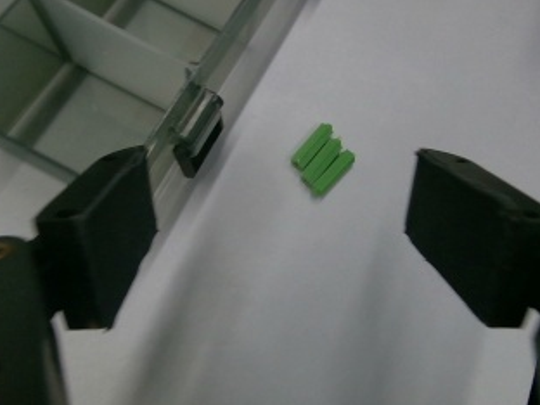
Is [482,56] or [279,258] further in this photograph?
[482,56]

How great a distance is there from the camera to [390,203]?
0.545 ft

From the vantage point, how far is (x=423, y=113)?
0.598 feet

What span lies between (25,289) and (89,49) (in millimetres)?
115

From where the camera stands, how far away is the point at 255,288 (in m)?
0.146

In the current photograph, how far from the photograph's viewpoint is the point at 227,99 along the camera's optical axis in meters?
0.167

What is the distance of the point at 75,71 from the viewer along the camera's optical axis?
0.520 ft

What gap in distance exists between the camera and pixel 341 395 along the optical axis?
0.140m

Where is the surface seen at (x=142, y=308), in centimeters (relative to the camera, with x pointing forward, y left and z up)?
(13.8, 4.7, -4.0)

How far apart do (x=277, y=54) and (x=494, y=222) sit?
5.21 inches

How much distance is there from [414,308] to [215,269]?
0.271ft

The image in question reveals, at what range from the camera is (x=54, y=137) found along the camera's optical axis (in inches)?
5.90

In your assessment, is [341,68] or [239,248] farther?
[341,68]

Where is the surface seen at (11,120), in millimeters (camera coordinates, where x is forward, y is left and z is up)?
(144, 102, 33)

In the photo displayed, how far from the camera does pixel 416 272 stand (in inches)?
6.26

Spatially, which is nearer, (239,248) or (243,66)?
(239,248)

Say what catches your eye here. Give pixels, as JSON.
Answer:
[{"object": "clear compartment box", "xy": [49, 75]}]

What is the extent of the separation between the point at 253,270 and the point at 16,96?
114 mm
